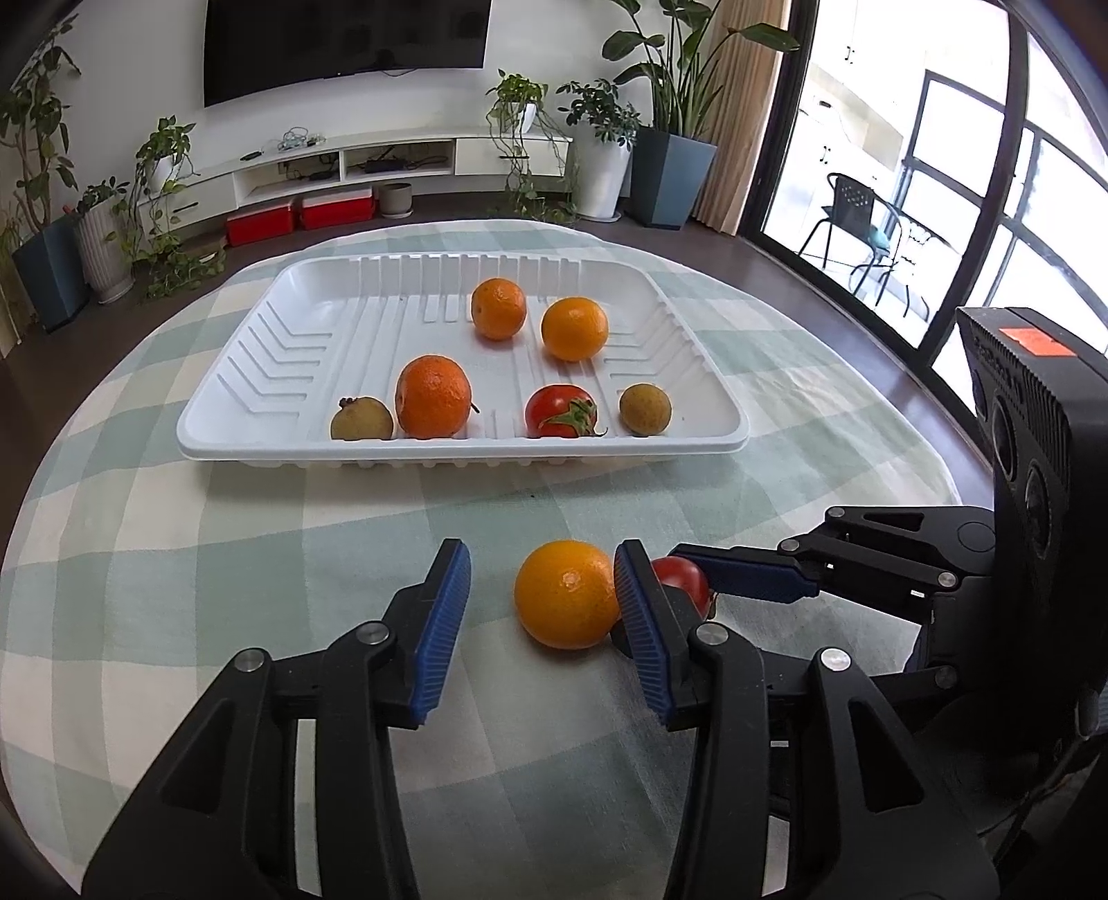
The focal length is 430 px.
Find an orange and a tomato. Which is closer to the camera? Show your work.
Orange: at (567, 607), depth ≈ 12.5 cm
Tomato: at (559, 410), depth ≈ 18.2 cm
Compare the depths: 12.5 < 18.2
Closer to the camera: orange
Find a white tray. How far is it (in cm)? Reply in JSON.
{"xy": [336, 326], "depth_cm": 25.9}
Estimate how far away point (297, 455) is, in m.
0.147
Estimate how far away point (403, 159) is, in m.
1.624
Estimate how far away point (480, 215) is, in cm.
175.9
